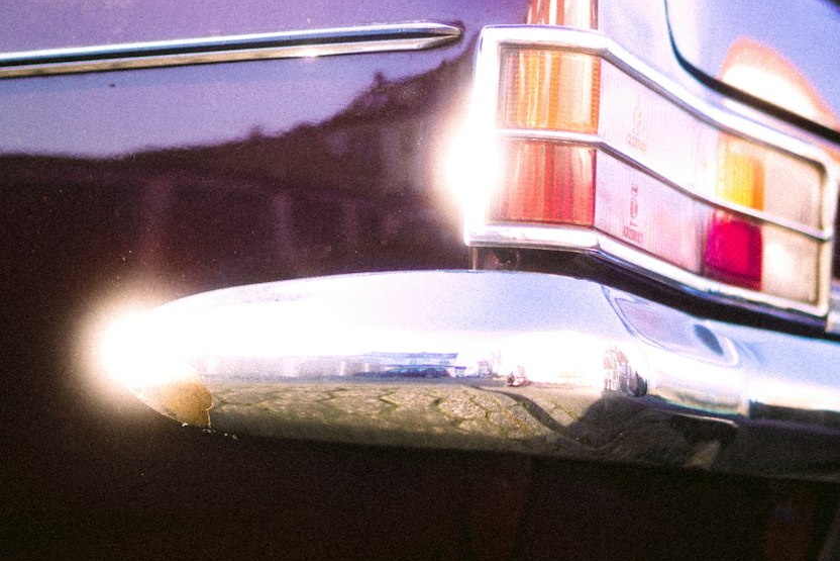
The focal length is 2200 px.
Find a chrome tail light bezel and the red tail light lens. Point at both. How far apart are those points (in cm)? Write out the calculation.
Chrome tail light bezel: at (639, 163), depth ≈ 183.1 cm
Red tail light lens: at (649, 175), depth ≈ 184.6 cm
Difference in the image plane ≈ 1.5 cm
Depth difference = 184.6 − 183.1 = 1.5 cm
Total distance = √(difference in the image plane² + depth difference²) = √(1.5² + 1.5²) = 2.1 cm
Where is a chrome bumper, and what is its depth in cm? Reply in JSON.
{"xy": [536, 387], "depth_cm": 161.5}
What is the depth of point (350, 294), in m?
1.676
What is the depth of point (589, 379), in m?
1.620
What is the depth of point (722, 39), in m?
1.995
